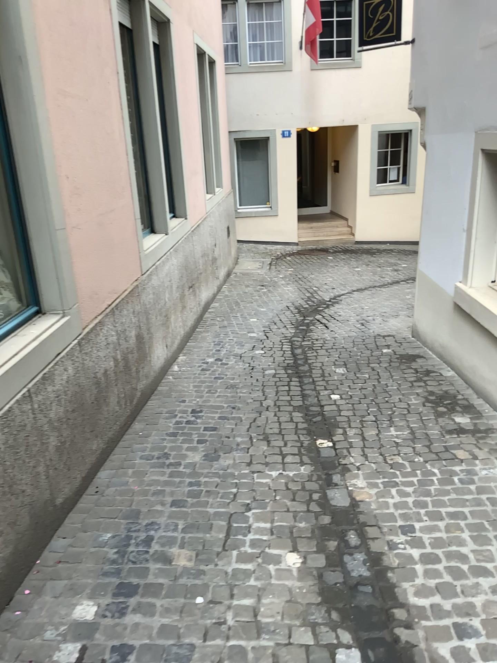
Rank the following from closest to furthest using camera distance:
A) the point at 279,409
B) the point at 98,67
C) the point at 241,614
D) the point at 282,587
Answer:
the point at 241,614 → the point at 282,587 → the point at 98,67 → the point at 279,409

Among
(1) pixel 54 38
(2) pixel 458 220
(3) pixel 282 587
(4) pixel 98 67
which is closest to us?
(3) pixel 282 587

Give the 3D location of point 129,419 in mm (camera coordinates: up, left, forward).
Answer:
(-690, 854, 3990)

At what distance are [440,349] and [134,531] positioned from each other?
10.6 ft

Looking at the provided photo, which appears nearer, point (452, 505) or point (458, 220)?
point (452, 505)

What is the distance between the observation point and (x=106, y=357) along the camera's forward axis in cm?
354

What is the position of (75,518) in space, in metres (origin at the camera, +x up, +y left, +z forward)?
(-0.98, 0.88, 2.80)

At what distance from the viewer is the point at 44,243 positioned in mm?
2885

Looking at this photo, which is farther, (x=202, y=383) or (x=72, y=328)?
(x=202, y=383)

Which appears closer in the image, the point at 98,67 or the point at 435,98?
the point at 98,67

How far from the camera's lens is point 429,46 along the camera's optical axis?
173 inches

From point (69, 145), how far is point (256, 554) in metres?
2.46

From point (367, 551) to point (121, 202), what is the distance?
2.70 meters

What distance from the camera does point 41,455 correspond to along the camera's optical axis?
2.58 metres

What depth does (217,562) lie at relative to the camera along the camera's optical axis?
97.5 inches

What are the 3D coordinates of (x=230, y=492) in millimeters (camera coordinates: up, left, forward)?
(-926, 94, 3043)

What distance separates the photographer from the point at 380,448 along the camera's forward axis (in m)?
3.46

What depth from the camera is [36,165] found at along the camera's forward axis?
9.15 ft

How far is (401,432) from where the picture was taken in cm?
366

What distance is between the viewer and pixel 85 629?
210cm

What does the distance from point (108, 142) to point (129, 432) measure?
76.4 inches

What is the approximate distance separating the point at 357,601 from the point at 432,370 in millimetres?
2919

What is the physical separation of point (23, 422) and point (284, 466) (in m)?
1.56
